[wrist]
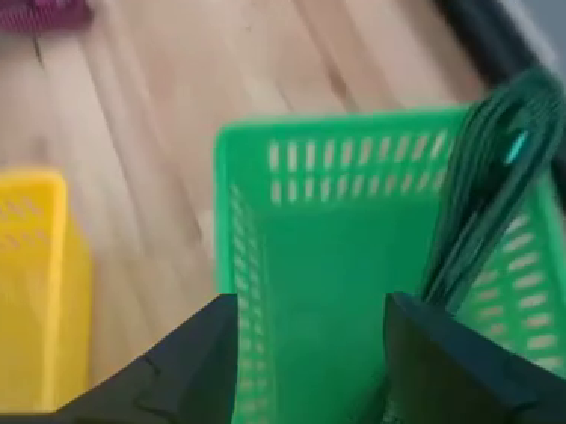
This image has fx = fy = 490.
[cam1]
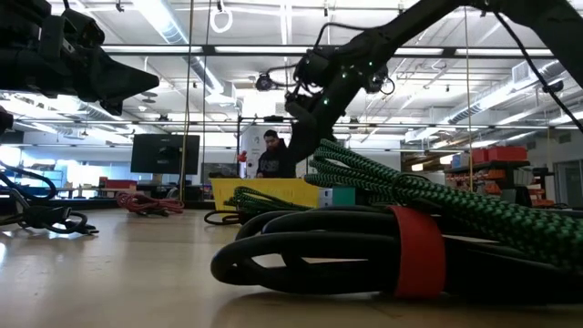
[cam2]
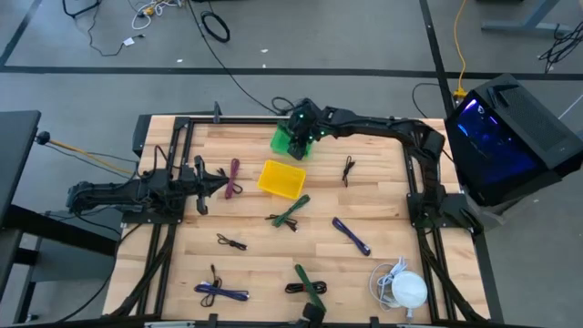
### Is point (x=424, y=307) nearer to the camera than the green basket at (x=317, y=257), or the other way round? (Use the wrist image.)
point (x=424, y=307)

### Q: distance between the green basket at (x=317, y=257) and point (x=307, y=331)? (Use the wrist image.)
3.3 centimeters

